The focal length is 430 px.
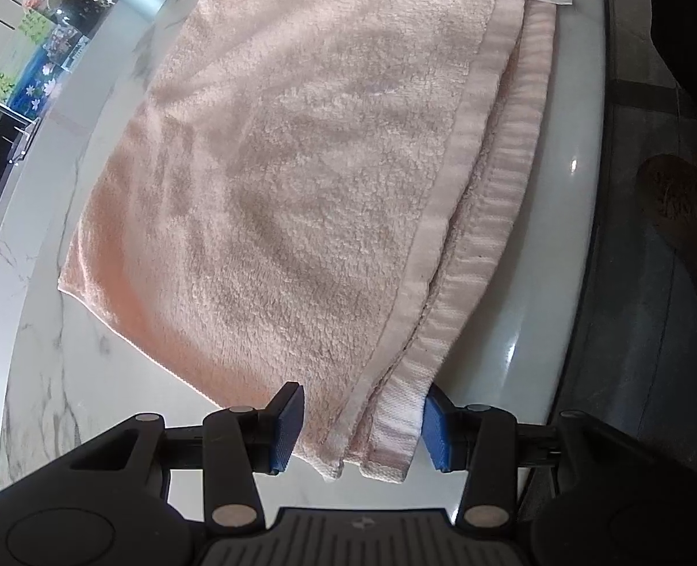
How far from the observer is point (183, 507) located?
0.200 metres

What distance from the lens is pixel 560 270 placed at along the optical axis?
0.144 meters

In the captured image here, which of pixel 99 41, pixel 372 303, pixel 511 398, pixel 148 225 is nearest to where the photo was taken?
pixel 511 398

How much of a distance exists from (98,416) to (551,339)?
0.960 feet

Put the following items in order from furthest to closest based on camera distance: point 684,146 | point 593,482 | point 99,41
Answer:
point 99,41, point 684,146, point 593,482

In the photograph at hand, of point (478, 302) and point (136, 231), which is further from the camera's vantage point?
point (136, 231)

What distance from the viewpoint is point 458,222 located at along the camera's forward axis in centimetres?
16.9

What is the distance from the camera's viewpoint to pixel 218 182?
0.826 feet

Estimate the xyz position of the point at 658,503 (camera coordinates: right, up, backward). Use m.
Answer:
(0.051, -0.037, -0.051)

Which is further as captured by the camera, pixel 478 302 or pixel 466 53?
pixel 466 53

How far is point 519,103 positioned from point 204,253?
0.186 meters

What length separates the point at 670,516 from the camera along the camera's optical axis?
47mm

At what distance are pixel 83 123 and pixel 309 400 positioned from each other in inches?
58.49

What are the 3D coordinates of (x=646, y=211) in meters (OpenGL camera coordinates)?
(0.384, 0.095, -0.454)

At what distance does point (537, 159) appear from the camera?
0.524ft

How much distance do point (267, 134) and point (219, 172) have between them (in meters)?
0.039

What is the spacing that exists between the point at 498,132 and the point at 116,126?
0.395 m

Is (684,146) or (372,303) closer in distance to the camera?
(372,303)

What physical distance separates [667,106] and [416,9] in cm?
53.2

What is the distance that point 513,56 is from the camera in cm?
17.7

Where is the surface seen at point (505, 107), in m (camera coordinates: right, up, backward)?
(0.070, 0.079, -0.173)

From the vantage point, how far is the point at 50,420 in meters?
0.308

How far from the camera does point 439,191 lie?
177 mm
